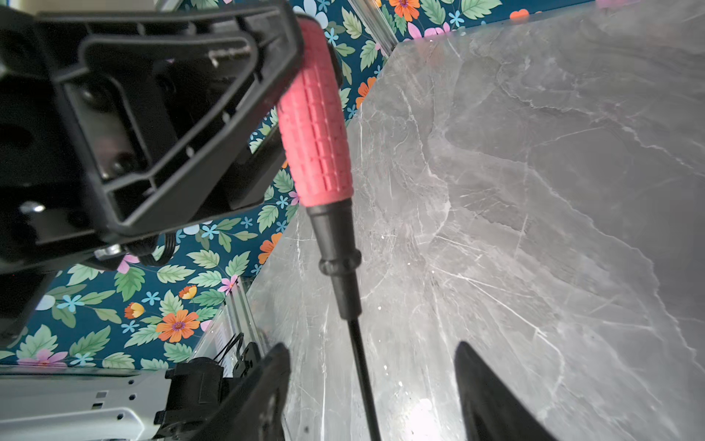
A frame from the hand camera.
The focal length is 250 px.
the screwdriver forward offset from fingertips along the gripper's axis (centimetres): 2
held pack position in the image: Held pack not found
